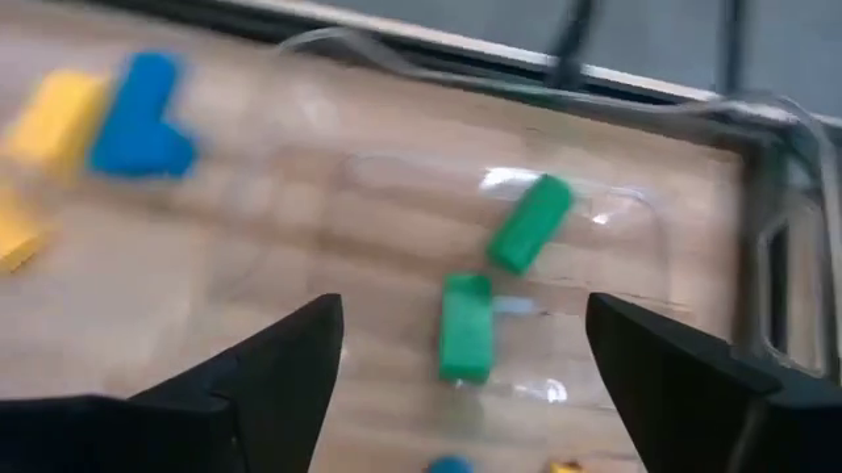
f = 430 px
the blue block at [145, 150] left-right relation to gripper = left
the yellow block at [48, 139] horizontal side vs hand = left
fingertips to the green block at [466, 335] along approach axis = 0.119m
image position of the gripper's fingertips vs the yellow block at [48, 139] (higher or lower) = lower
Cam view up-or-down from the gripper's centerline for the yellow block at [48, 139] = up
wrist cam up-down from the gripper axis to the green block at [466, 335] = down 0.086m
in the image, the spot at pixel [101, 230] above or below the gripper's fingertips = above
